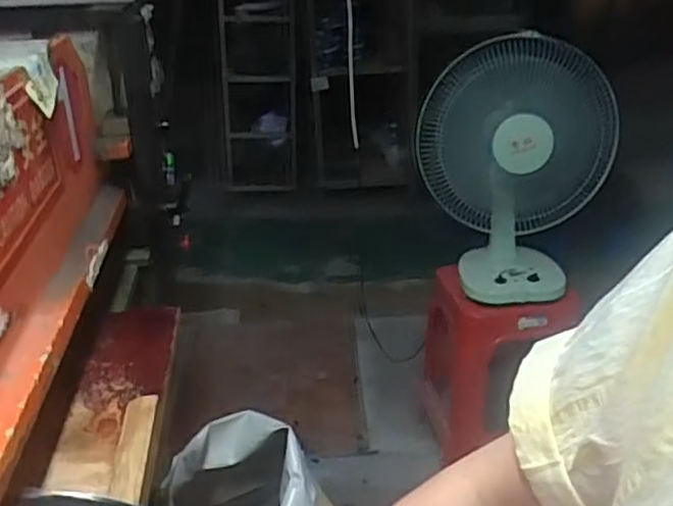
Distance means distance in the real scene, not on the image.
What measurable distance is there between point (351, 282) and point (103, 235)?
163.6 cm

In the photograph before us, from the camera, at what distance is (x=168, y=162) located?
4.041ft

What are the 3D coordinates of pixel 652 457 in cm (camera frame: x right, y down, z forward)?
(11.5, 7.4, 25.7)

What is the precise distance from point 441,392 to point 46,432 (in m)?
1.202

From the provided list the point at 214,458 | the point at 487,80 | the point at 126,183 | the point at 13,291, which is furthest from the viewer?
the point at 487,80

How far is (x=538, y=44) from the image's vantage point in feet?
4.305

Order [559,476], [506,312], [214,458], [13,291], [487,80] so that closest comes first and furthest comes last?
[559,476] → [13,291] → [214,458] → [487,80] → [506,312]

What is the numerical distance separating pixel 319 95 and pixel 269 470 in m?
1.569

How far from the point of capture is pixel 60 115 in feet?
2.827

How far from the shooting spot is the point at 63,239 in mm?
806

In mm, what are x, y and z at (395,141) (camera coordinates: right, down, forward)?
(237, -451, 2859)

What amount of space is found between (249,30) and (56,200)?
6.843 feet

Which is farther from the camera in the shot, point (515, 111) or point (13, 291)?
point (515, 111)

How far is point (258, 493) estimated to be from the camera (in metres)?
1.484

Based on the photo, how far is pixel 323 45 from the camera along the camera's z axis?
241.4 centimetres

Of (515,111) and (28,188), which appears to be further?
(515,111)

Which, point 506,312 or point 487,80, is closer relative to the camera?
point 487,80

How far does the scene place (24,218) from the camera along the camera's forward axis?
0.693 meters

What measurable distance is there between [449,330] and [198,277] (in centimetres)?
96.8

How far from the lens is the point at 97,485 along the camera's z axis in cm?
66.4

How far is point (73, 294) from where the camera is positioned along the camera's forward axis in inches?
30.99

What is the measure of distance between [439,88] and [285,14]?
158.7 centimetres

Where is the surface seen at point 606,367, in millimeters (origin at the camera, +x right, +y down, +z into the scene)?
(120, 51, 314)
